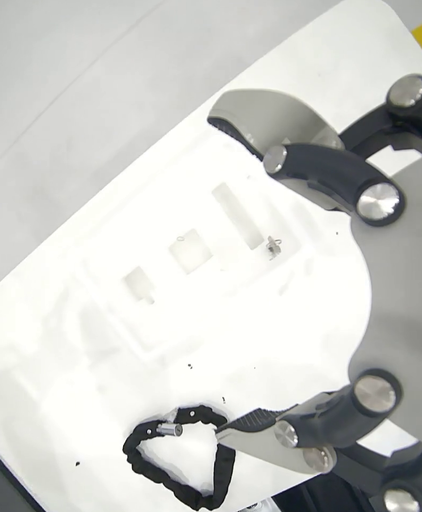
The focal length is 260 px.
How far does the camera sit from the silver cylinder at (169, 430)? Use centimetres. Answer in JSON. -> {"estimate_cm": 37.3}
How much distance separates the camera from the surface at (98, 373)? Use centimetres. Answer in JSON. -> {"estimate_cm": 41.5}
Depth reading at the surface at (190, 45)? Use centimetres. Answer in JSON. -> {"estimate_cm": 96.7}
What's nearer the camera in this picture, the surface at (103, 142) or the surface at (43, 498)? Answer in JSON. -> {"estimate": "surface at (43, 498)"}
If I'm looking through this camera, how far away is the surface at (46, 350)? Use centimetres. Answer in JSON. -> {"estimate_cm": 41.8}
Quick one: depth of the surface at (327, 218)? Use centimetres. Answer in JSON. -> {"estimate_cm": 37.9}
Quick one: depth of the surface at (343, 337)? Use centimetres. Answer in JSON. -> {"estimate_cm": 38.5}
